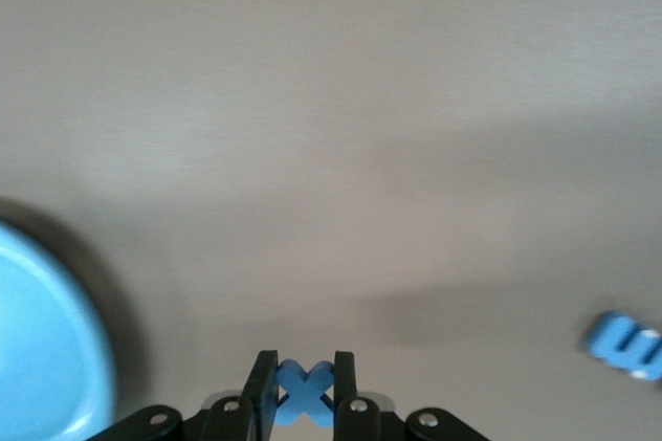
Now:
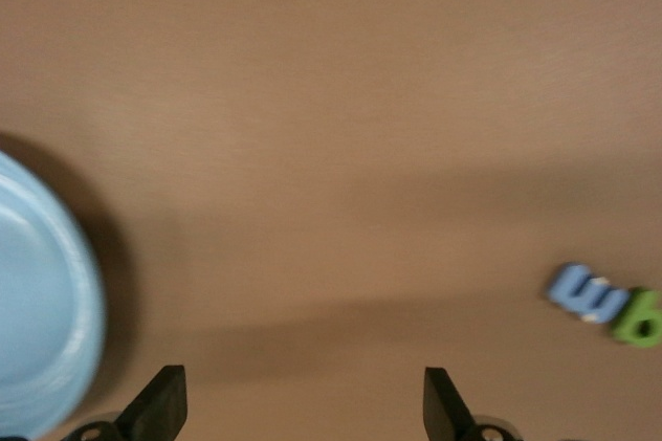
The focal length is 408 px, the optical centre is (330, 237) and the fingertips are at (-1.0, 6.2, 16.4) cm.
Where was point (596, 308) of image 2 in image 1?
[646, 364]
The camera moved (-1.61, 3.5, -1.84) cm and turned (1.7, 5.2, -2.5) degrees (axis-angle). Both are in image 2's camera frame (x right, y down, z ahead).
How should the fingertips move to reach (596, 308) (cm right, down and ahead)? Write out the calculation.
In image 1: (646, 364)
Lens distortion: small
Without the rotation = (646, 364) rotated by (-1.7, -5.2, 2.5) degrees = (588, 381)
Disparity in y = 381 - 308 = 73 px
Pixels from centre = 381 - 237 = 144 px
Depth = (focal length × move down - pixels from centre × move ahead) / disparity = (408 × 3.5 - 144 × (-1.84)) / 73 = (1428 - (-264.96)) / 73 = 1692.96 / 73 = 23.2 cm
Right of the camera ≈ 15.3 cm
Down from the camera ≈ 4.1 cm
From the fingertips = (right, down, depth) - fingertips = (15.3, 4.1, 23.2) - (-1.0, 6.2, 16.4) = (16.3, -2.1, 6.8) cm
Would closing now pinch that exact spot? no
